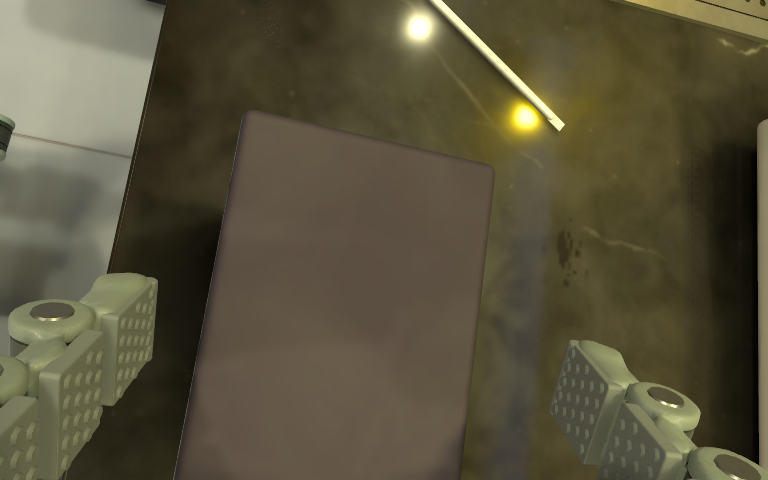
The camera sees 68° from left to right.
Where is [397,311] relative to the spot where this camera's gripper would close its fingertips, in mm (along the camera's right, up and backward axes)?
(9, 10, -10)

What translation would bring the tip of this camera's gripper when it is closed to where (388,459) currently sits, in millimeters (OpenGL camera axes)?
(6, -28, -5)

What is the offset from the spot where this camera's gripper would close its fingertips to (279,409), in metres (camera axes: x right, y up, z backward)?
(-0.021, -0.013, 0.001)

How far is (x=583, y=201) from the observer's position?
1.235 feet

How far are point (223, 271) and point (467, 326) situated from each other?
0.07m

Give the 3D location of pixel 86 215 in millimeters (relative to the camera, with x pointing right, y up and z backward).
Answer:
(-561, 46, -1082)

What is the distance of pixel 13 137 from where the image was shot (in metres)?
1.06

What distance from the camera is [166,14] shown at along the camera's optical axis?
12.49 inches

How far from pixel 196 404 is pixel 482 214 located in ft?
0.30

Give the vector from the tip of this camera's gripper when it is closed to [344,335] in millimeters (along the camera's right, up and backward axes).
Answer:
(-5, 4, -5)

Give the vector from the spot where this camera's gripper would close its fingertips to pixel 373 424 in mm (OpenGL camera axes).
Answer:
(2, -19, -5)

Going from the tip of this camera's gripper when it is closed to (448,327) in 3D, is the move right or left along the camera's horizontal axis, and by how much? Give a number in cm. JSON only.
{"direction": "right", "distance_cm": 2.3}

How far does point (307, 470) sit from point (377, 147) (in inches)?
3.44

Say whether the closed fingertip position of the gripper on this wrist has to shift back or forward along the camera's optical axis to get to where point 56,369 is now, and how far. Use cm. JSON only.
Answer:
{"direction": "back", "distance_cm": 4.8}

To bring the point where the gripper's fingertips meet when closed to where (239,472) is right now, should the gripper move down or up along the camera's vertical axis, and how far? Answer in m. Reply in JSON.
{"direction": "down", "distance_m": 0.027}

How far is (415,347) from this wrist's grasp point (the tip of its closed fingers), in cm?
1.7

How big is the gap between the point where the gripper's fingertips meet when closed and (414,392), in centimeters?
2.0

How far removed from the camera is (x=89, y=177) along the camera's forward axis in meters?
1.09

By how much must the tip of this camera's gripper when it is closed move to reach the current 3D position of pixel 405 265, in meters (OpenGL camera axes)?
(0.011, 0.023, -0.012)

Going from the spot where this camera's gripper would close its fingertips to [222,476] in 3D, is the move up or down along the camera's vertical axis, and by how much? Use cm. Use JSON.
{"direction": "down", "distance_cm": 2.8}
